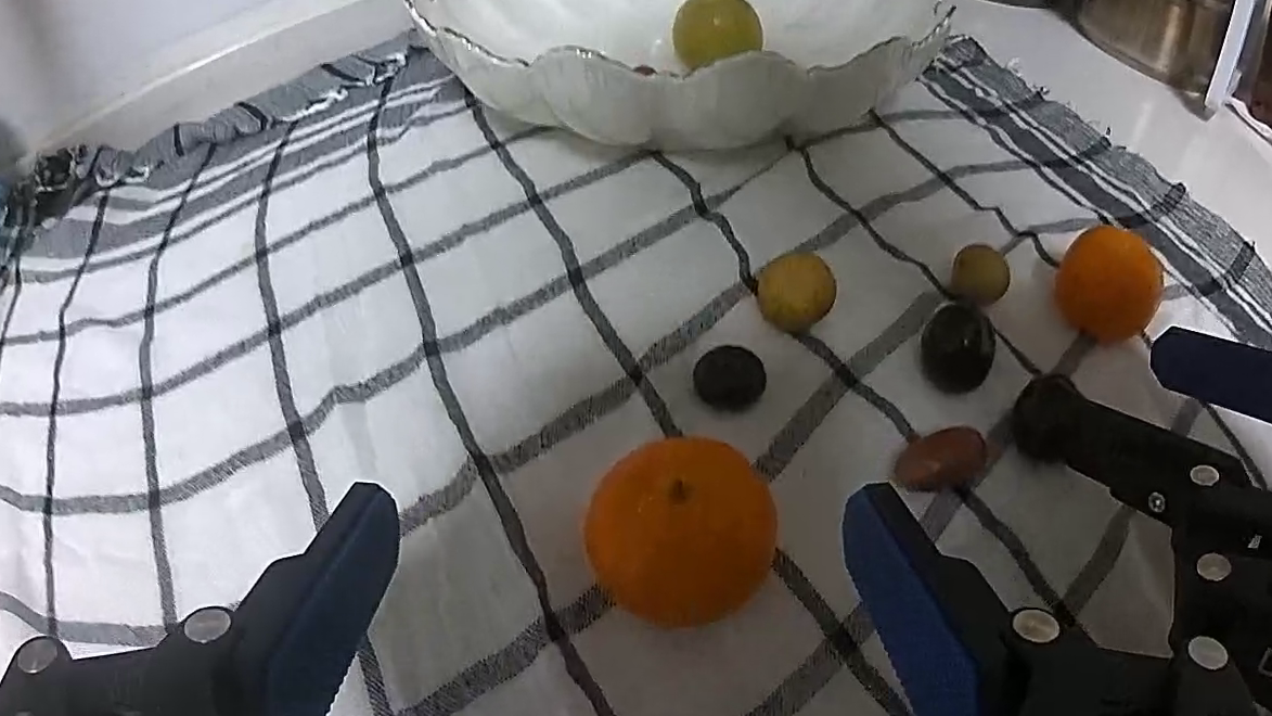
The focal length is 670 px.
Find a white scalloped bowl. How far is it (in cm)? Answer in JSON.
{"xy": [552, 27], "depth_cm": 38.4}
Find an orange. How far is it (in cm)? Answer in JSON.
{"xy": [679, 522], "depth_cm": 13.8}
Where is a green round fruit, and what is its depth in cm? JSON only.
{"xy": [715, 23], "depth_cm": 30.8}
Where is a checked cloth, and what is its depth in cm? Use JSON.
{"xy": [347, 277], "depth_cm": 25.3}
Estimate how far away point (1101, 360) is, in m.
0.197
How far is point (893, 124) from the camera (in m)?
0.310
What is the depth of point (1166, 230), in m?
0.245
